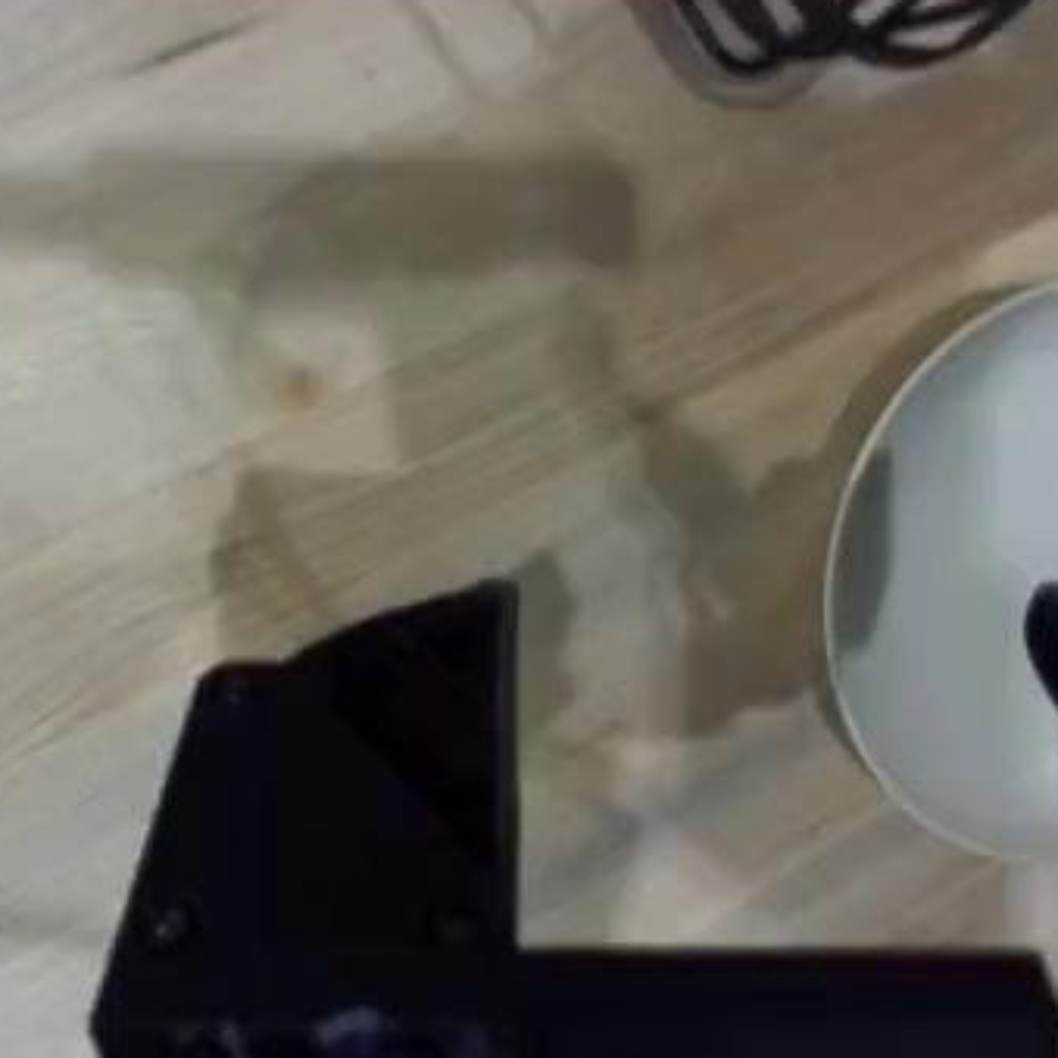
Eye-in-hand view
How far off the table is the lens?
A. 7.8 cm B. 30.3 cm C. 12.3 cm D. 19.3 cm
B.
